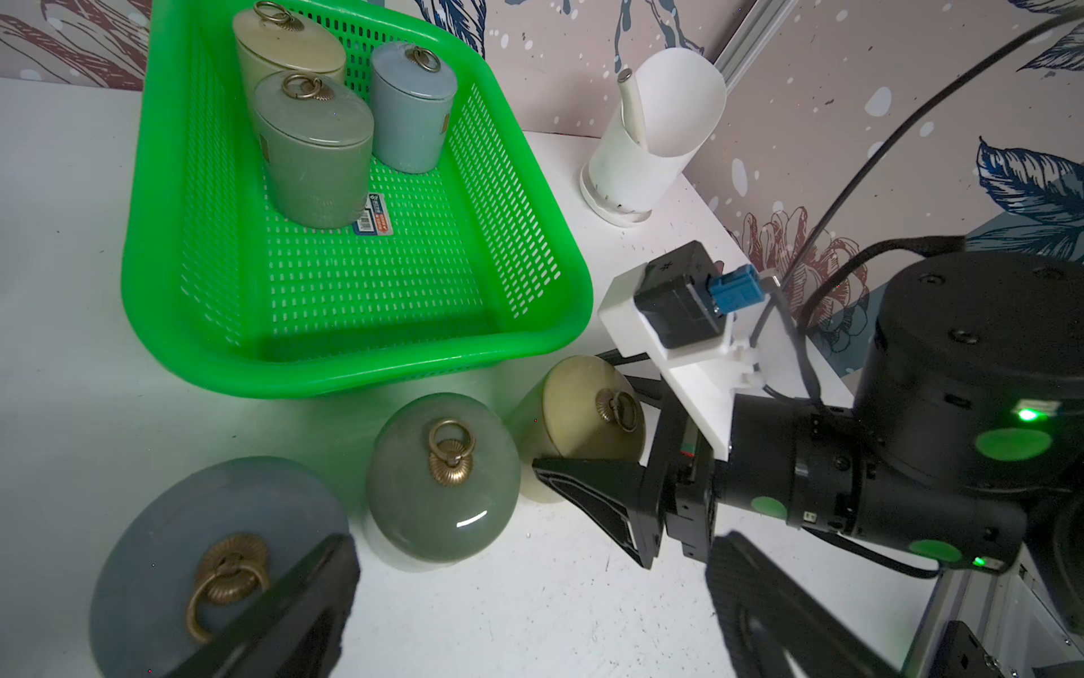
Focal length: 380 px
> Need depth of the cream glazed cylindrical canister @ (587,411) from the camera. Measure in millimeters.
240 mm
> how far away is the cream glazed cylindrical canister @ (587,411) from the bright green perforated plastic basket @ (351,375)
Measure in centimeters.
13.6 cm
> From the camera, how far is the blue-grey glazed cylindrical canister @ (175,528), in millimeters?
141 mm
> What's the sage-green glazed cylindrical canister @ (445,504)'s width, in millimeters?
76 mm
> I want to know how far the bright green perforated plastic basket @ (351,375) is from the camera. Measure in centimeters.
18.8 cm
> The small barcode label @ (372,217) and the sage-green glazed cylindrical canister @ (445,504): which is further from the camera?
the small barcode label
